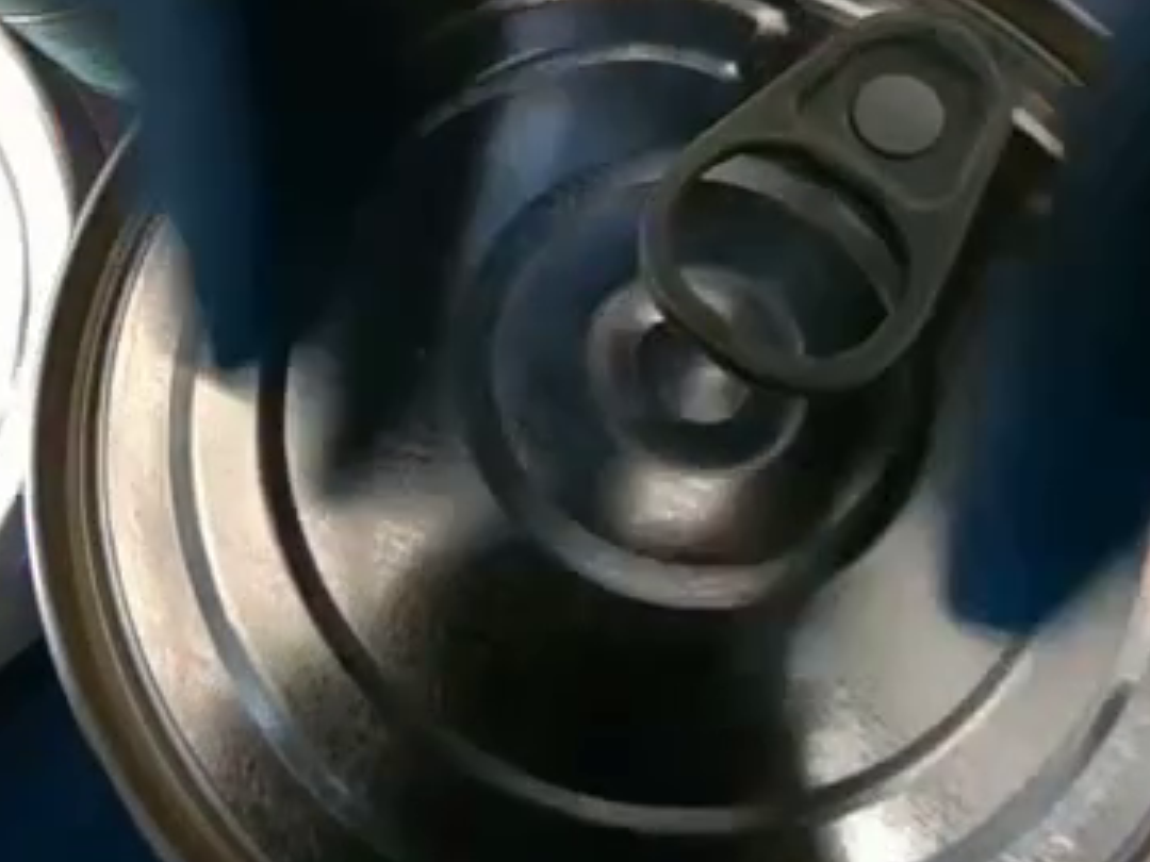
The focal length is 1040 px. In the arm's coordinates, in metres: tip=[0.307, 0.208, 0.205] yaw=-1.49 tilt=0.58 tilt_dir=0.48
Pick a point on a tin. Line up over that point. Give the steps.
Tin: pixel (531, 649)
Spot straight below the gripper: (631, 519)
Offset right in the image ≈ -0.001 m
Offset up in the image ≈ -0.010 m
Image right, in the arm's axes = (cos(yaw), sin(yaw)) = (cos(-1.49), sin(-1.49)) = (0.081, -0.997)
Image up, in the arm's axes = (-sin(yaw), cos(yaw)) = (0.997, 0.081)
Move = offset right × image right + offset up × image up = -0.001 × (0.081, -0.997) + (-0.010) × (0.997, 0.081) = (-0.010, 0.000) m
New position = tip + move = (0.307, 0.208) + (-0.010, 0.000) = (0.297, 0.208) m
Length of the move = √((-0.010)² + 0.000²) = 0.010 m
Lined up before the move (within 0.02 m)? 0.010 < 0.02, so yes
